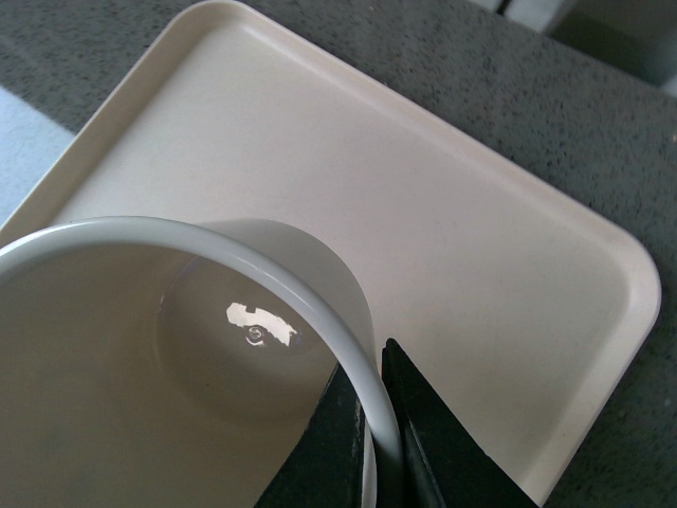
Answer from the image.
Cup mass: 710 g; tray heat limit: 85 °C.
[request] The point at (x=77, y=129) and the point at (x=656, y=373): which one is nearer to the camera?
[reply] point at (x=656, y=373)
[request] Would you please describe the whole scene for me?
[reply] A pale cup-like container is held at its rim by dark gripper fingers, and its inside is visible from above. Behind it, a cream-coloured tray with raised edges rests on a speckled grey surface.
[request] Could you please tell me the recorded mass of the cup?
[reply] It is 710 g.
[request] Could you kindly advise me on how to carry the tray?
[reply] Keep it level, supporting both sides.
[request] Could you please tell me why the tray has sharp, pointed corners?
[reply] Actually, the tray's visible corners are rounded rather than sharp and pointed.
